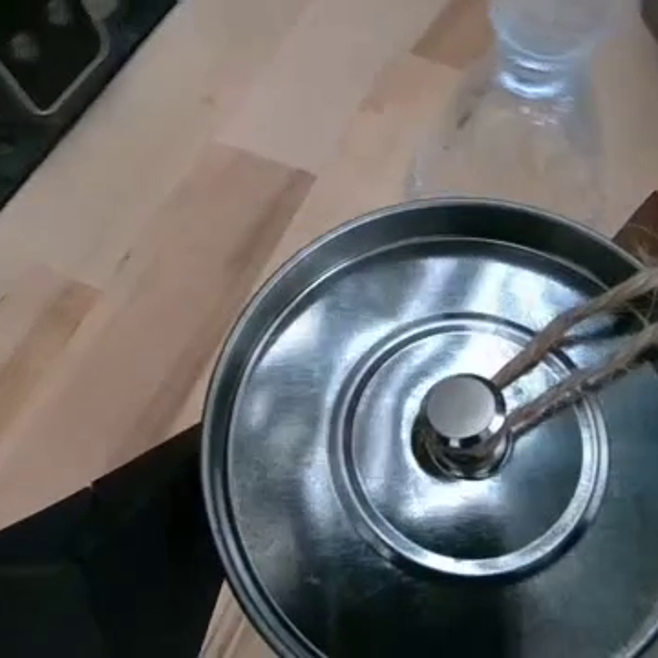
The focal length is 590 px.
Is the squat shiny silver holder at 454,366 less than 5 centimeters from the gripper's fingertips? yep
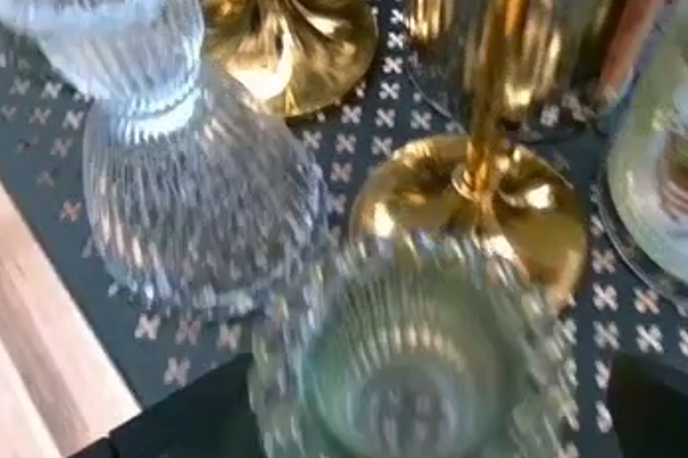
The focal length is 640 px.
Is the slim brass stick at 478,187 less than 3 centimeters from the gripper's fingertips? nope
